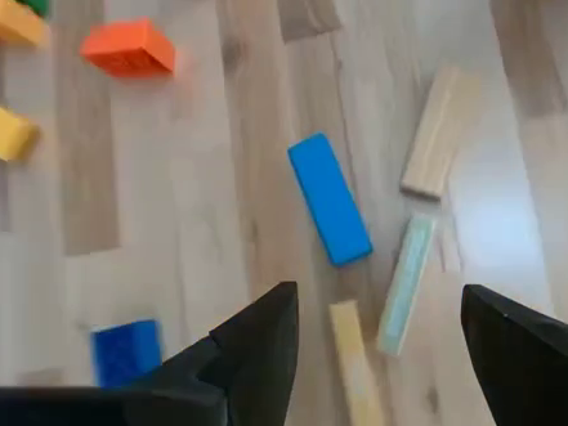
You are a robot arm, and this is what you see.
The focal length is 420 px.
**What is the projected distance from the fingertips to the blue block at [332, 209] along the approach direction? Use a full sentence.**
Along the tool axis, the blue block at [332, 209] sits beyond the tool tip by 13.7 cm.

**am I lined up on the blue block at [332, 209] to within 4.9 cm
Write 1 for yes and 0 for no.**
1

